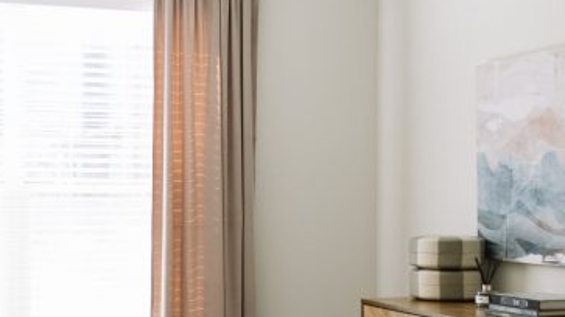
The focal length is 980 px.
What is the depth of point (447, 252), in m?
3.64
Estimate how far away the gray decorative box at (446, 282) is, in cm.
362.5
